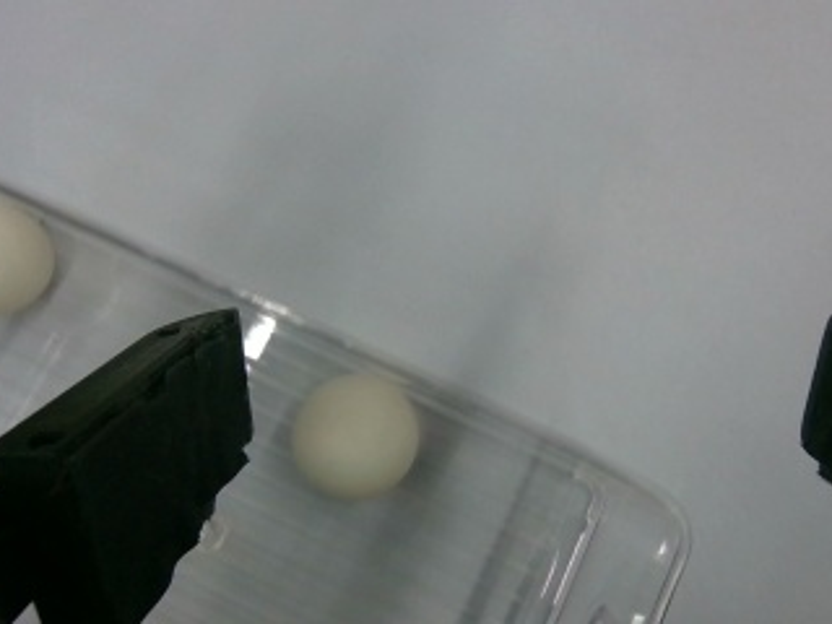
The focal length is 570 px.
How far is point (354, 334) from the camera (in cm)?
21.5
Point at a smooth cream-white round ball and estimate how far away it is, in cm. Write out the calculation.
Location: (357, 427)
Edge pixels: (292, 436), (417, 436)
Apparent size = 417 - 292 = 125 px
Real size ~ 4.1 cm
Distance from the camera = focal length * real size / apparent size = 570 * 4.1 / 125 = 18.7 cm
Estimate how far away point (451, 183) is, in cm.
22.5
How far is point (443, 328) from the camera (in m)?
0.216
